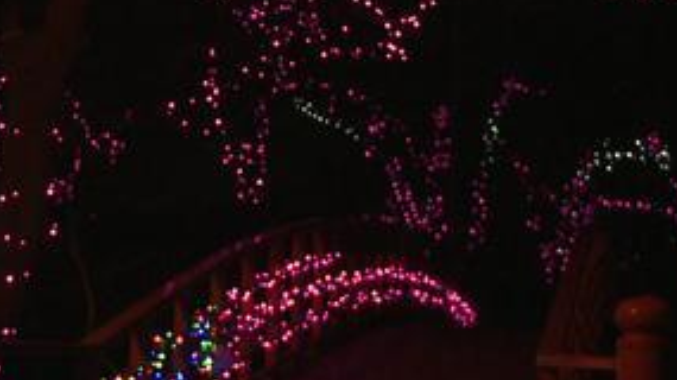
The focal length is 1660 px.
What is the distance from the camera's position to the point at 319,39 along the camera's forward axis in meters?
14.3

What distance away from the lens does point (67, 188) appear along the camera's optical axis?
495 inches

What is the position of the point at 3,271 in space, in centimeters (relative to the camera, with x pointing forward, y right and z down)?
(925, -189, 46)

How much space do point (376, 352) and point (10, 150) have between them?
4.39 m

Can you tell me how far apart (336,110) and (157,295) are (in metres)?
8.01

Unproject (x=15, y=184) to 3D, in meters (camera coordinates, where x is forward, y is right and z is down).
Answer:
(9.27, -1.82, -0.03)

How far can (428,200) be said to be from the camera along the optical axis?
1845cm

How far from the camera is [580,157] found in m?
18.8

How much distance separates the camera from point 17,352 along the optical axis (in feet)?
27.7

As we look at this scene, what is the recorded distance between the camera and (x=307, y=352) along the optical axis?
40.5 feet

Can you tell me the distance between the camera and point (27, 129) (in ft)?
30.5

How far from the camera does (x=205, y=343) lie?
10.3m

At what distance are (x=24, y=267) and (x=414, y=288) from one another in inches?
282

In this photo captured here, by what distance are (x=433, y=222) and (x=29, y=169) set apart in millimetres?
9456

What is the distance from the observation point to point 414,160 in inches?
723

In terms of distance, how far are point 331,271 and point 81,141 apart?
7.88 ft

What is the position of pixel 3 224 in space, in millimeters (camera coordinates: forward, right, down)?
(9294, -1895, 196)
